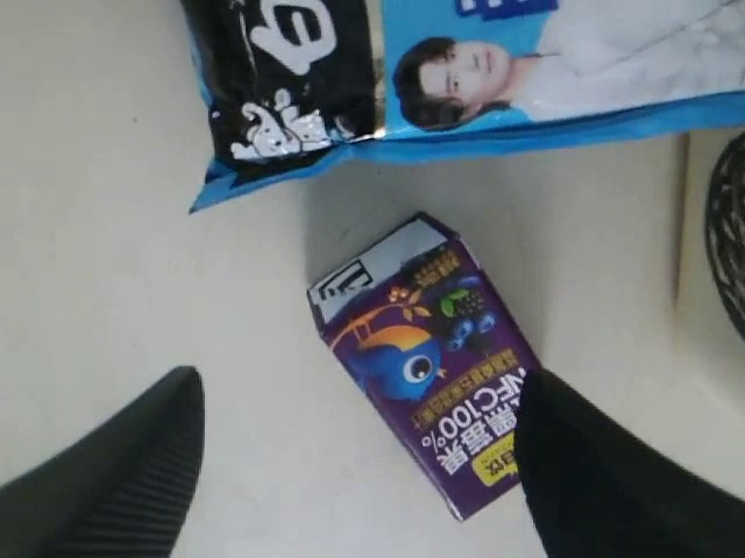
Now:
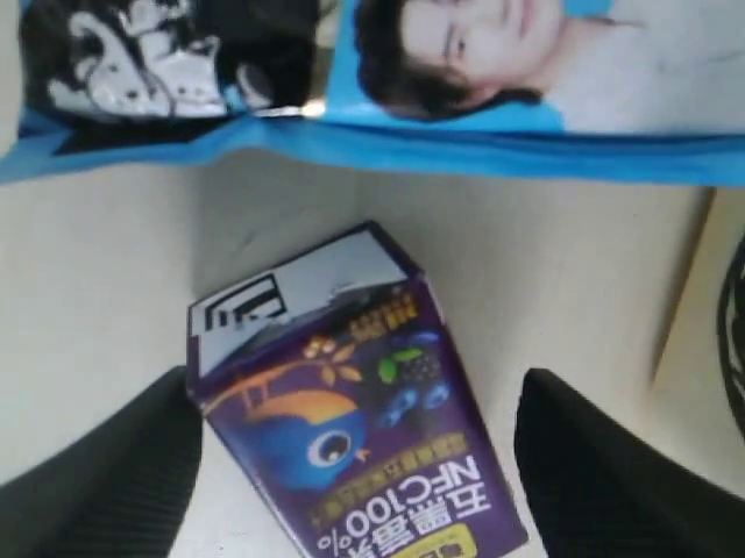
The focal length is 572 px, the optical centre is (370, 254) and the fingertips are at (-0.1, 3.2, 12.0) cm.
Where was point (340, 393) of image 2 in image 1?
[417, 326]
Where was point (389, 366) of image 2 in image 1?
[448, 304]
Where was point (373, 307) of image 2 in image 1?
[428, 261]
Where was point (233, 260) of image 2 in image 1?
[332, 256]
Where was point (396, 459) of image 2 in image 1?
[467, 375]
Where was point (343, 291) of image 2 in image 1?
[408, 259]
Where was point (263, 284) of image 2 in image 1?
[354, 266]
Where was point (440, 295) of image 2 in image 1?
[475, 252]
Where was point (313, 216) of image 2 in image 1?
[382, 215]
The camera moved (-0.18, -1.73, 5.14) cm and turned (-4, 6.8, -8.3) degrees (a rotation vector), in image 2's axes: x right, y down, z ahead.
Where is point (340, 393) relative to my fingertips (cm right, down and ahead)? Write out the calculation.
In image 1: (417, 326)
Lens distortion: small
Without the rotation = (417, 326) rotated by (4, -6.8, 8.3) degrees = (341, 287)
Shift in y = 287 - 393 = -106 px
Pixels from centre = 287 - 254 = 33 px
Depth = (focal length * move down - pixels from centre * move ahead) / shift = (572 * (-1.73) - 33 * 5.14) / (-106) = (-989.56 - 169.62) / (-106) = -1159.18 / (-106) = 10.9 cm
Right of the camera = (x - centre x) * depth / focal length = (340 - 370) * 10.9 / 572 = -0.6 cm
Down from the camera = (y - centre y) * depth / focal length = (393 - 254) * 10.9 / 572 = 2.6 cm
From the fingertips = (right, down, depth) - fingertips = (-0.6, 2.6, 10.9) - (-0.1, 3.2, 12.0) = (-0.5, -0.6, -1.1) cm
Would the fingertips close on that exact spot? yes
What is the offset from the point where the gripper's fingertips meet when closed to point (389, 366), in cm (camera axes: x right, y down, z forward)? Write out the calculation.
In image 1: (448, 304)
Lens distortion: small
Without the rotation = (448, 304) rotated by (4, -6.8, 8.3) degrees = (375, 269)
Shift in y = 269 - 366 = -97 px
Pixels from centre = 269 - 254 = 15 px
Depth = (focal length * move down - pixels from centre * move ahead) / shift = (572 * (-1.73) - 15 * 5.14) / (-97) = (-989.56 - 77.1) / (-97) = -1066.66 / (-97) = 11.0 cm
Right of the camera = (x - centre x) * depth / focal length = (389 - 370) * 11.0 / 572 = 0.4 cm
Down from the camera = (y - centre y) * depth / focal length = (366 - 254) * 11.0 / 572 = 2.2 cm
From the fingertips = (right, down, depth) - fingertips = (0.4, 2.2, 11.0) - (-0.1, 3.2, 12.0) = (0.5, -1.0, -1.0) cm
Would the fingertips close on that exact spot? maybe
